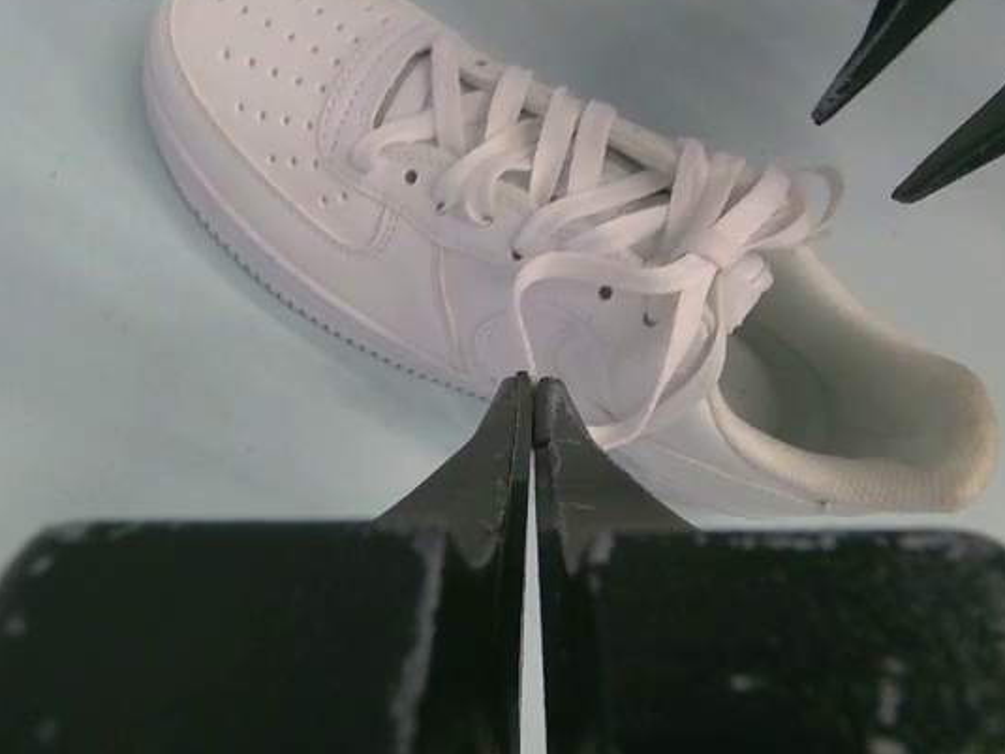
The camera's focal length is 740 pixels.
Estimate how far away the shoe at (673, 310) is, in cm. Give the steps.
True span ≈ 27.2 cm
Edges: (145, 78), (995, 451)
Apparent span = √((995 - 145)² + (451 - 78)²) = 928 px
Depth = focal length × true span / apparent span = 740 × 27.2 / 928 = 21.7 cm
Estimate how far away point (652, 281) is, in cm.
18.1
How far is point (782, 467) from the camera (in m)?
0.211
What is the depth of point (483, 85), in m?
0.207
